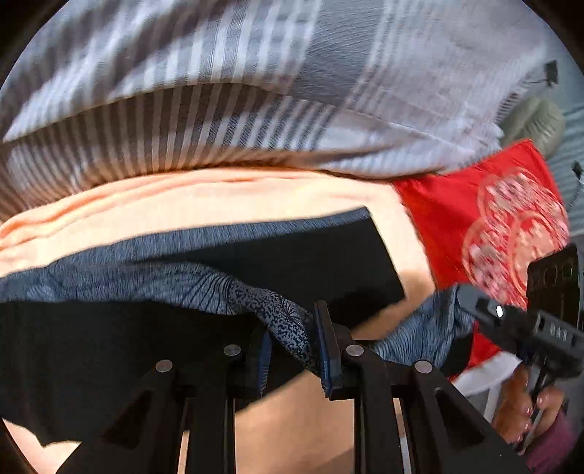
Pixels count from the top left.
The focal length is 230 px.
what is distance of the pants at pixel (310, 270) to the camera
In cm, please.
21.3

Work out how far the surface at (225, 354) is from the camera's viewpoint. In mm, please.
70

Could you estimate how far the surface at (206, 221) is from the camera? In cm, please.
19.7

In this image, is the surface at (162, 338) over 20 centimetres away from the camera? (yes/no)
no

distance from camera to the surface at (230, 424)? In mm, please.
43

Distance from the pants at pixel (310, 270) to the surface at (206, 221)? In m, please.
0.111

